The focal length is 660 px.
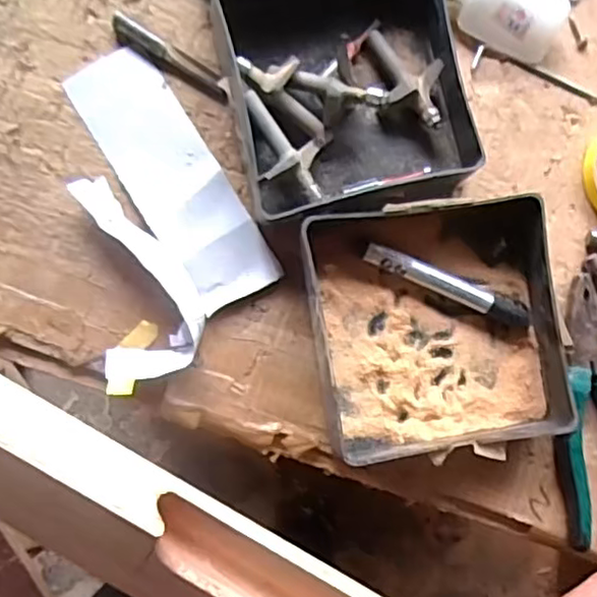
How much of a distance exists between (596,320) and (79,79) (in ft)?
1.349

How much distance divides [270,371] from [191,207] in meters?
0.129

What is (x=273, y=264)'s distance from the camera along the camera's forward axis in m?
0.475

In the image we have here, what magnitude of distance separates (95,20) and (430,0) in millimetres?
239

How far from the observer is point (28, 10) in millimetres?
473

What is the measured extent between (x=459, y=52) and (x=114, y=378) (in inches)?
13.64

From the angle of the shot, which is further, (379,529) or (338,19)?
(379,529)

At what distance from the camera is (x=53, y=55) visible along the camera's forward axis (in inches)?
18.61

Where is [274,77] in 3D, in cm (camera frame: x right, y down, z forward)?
(-1.7, -15.1, 45.6)

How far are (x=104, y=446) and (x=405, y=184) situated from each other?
0.313 m

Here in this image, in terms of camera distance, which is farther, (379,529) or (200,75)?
(379,529)

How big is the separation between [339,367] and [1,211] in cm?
25.9

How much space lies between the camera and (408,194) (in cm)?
47.3

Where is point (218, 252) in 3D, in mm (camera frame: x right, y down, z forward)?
(-57, -32, 472)

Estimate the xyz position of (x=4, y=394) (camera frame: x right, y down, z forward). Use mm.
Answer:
(-101, 33, 228)

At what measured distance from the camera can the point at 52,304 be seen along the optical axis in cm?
46.0

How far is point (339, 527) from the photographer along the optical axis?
1.180 m

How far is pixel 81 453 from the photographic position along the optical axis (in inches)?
8.88

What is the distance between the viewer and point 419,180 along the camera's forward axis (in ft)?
1.557

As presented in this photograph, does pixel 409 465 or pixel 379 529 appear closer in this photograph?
pixel 409 465

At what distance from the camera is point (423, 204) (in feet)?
1.469
